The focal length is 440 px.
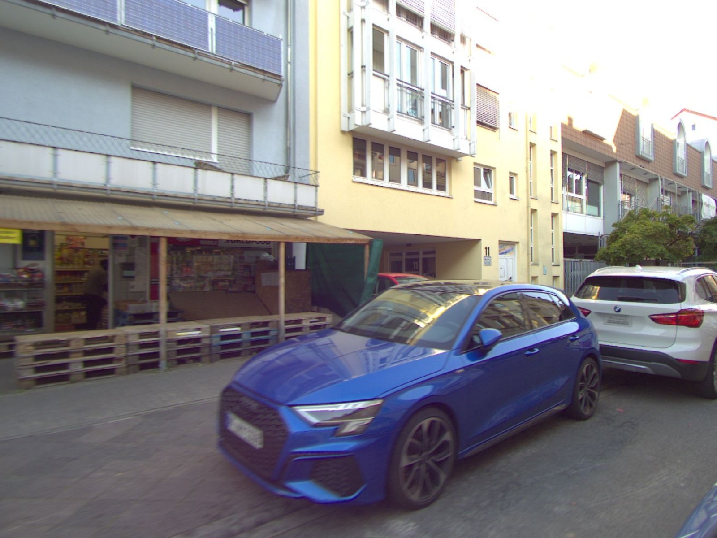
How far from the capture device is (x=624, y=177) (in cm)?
2735

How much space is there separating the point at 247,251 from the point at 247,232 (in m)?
3.71

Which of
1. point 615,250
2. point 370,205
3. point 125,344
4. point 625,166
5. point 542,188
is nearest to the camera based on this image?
point 125,344

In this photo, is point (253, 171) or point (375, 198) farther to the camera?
point (375, 198)

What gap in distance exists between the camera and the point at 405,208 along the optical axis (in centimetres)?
1404

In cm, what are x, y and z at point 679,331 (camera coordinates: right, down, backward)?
(377, 70, -511)

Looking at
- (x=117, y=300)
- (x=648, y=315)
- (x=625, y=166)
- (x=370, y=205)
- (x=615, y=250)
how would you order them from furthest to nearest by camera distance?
(x=625, y=166)
(x=615, y=250)
(x=370, y=205)
(x=117, y=300)
(x=648, y=315)

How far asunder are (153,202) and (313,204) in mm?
3492

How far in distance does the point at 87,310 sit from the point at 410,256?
507 inches

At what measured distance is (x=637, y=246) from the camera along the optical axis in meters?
15.9

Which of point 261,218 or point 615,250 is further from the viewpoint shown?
point 615,250

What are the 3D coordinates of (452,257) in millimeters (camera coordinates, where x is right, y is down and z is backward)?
(3791, -436, -17674)

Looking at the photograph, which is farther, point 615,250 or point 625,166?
point 625,166

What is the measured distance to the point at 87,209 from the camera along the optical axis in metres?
7.30

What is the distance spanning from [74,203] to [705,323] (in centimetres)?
950

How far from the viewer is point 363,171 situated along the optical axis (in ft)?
43.0

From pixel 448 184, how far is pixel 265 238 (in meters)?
9.41

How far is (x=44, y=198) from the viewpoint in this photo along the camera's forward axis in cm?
762

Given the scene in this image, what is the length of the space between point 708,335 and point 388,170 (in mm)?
9922

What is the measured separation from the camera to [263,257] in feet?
35.7

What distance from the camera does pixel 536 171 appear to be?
757 inches

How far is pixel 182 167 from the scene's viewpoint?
8.83 m

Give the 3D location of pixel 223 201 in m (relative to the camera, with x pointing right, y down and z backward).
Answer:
(-2.80, -1.36, -9.33)
